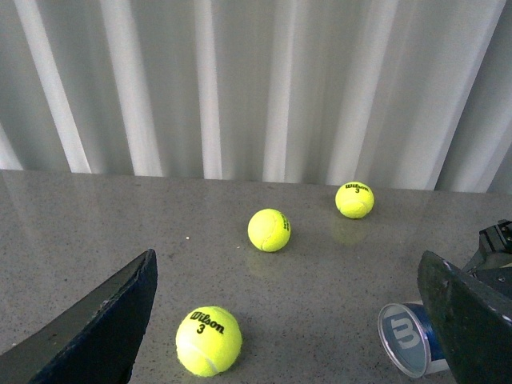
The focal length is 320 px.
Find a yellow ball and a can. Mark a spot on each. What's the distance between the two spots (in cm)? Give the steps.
Yellow ball: at (209, 336), depth: about 31.3 cm
Can: at (398, 339), depth: about 34.1 cm
Gap across the image: about 20.0 cm
Depth gap = 34.1 - 31.3 = 2.8 cm
Straight-line distance = sqrt(gap across the image^2 + depth gap^2) = sqrt(20.0^2 + 2.8^2) = 20.2 cm
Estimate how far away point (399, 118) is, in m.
0.643
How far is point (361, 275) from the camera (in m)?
0.477
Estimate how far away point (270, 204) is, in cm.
63.3
